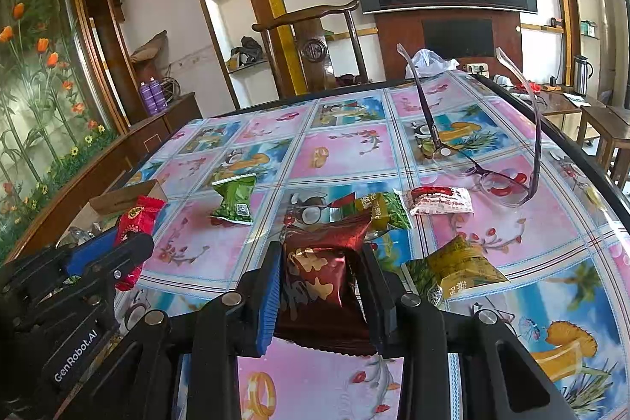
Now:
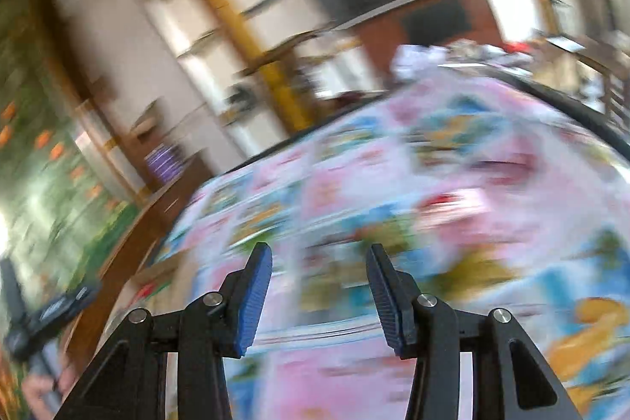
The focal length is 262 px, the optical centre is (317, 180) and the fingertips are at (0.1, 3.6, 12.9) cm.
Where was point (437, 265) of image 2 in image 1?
[417, 251]
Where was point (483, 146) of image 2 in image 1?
[483, 155]
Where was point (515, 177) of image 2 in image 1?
[510, 191]
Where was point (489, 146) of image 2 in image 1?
[490, 157]
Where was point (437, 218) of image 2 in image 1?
[423, 206]
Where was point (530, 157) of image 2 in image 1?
[527, 178]
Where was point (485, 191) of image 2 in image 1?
[476, 195]
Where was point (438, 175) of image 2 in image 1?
[432, 168]
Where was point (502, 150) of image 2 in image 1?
[501, 164]
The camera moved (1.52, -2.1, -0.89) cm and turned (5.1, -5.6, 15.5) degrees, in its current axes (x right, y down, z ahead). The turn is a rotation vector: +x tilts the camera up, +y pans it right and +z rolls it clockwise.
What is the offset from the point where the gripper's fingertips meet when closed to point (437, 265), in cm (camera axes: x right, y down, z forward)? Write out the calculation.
In image 1: (417, 251)
Lens distortion: too large to triangulate
Depth by eye ~ 18.2 cm
Right of the camera ~ 9.4 cm
Down from the camera ~ 6.6 cm
Offset = (right, down, depth) - fingertips = (9.4, 6.6, 18.2) - (0.1, 3.6, 12.9) = (9.3, 3.0, 5.3) cm
Would the fingertips close on that exact spot? no
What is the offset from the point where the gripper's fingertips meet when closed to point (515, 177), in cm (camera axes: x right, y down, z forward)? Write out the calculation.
In image 1: (510, 191)
Lens distortion: too large to triangulate
Depth by eye ~ 18.8 cm
Right of the camera ~ 18.1 cm
Down from the camera ~ -0.4 cm
Offset = (right, down, depth) - fingertips = (18.1, -0.4, 18.8) - (0.1, 3.6, 12.9) = (18.0, -4.0, 5.9) cm
Would the fingertips close on that exact spot? no
